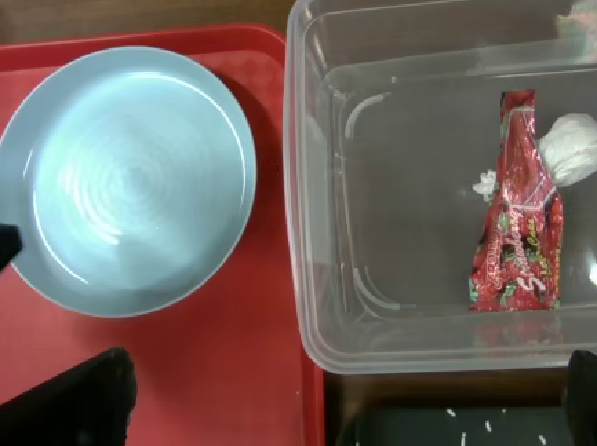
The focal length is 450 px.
- Is the red wrapper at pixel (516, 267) on the gripper's right or left side?
- Right.
- Is the red tray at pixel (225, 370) on the gripper's right or left side?
- Left.
- Is the white tissue at pixel (575, 145) on the gripper's right or left side?
- Right.
- Do the fingers need to come up or go down in the wrist cam's view to aim at the red tray?
- Down.
- What's the range from the camera to the red wrapper? A rough figure will do.
- 27 cm.
- How much reach is still needed along the approach axis to get level with the red tray? A rough figure will do.
- 15 cm.
